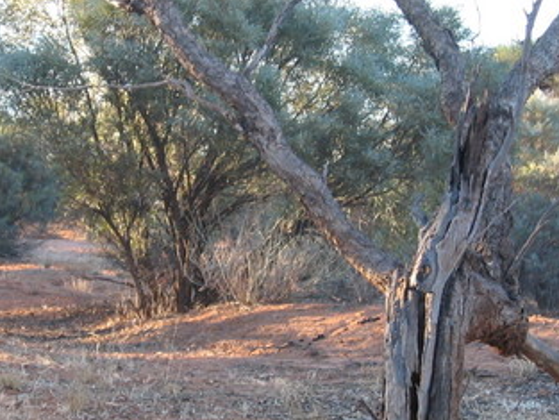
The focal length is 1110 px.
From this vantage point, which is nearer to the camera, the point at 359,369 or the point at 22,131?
the point at 359,369

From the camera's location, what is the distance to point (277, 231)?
1585cm

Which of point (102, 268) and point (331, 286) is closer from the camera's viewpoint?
point (331, 286)

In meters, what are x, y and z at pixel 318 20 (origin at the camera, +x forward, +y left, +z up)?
(14.70, -0.51, 2.49)

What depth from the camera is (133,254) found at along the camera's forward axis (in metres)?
15.9

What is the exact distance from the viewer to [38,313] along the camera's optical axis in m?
16.2

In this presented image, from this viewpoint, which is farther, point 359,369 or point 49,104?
point 49,104

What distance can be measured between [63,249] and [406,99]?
873 inches

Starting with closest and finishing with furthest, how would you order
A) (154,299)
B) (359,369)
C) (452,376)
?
(452,376) < (359,369) < (154,299)

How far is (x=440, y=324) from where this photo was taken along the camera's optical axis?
15.5ft

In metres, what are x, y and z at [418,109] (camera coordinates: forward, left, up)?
(15.06, -1.86, 1.34)

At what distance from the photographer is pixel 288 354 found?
37.4ft

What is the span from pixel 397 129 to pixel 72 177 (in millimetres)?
4531

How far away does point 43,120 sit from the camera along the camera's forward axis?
48.5ft

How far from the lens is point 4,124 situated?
588 inches

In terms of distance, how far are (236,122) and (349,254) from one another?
887 mm

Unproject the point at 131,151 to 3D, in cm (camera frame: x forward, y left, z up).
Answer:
(1488, 200, 80)

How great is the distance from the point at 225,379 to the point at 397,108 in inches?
275

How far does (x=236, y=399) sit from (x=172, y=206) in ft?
24.5

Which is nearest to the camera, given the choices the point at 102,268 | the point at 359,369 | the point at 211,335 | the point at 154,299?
the point at 359,369

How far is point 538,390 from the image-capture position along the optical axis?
899 cm

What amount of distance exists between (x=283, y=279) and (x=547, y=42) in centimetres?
941

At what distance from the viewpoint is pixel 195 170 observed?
606 inches
